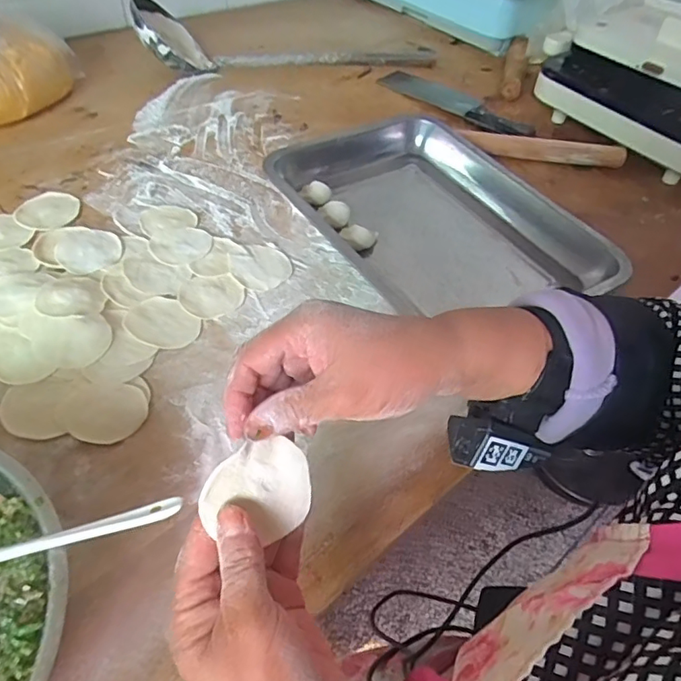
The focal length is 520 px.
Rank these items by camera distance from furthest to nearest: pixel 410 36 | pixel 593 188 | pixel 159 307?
pixel 410 36, pixel 593 188, pixel 159 307

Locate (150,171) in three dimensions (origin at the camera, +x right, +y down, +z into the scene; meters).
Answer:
(-0.229, -0.203, 0.622)

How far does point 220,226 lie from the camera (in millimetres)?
569

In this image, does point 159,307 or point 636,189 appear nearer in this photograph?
point 159,307

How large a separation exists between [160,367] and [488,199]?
1.396 ft

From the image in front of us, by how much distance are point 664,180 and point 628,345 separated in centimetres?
52.7

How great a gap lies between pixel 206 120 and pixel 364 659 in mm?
677

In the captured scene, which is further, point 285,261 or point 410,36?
point 410,36

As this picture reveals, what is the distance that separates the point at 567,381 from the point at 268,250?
1.128ft

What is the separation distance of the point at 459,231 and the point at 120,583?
1.563 feet

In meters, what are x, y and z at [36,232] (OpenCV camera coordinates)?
(-0.312, -0.111, 0.527)

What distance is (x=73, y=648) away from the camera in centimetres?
30.4

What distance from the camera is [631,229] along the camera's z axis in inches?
24.84

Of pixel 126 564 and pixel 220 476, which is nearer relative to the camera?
pixel 220 476

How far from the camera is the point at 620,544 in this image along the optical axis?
0.225m

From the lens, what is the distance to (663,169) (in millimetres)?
694

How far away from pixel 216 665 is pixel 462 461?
16.9cm

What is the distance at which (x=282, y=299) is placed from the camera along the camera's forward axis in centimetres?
50.6

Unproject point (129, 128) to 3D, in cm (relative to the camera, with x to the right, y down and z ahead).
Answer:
(-28.2, -28.3, 68.8)

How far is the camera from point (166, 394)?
0.421 meters

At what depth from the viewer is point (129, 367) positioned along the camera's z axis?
428mm

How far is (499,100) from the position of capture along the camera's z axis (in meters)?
0.834

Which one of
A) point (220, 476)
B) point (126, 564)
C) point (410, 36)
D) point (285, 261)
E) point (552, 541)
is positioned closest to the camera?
point (220, 476)
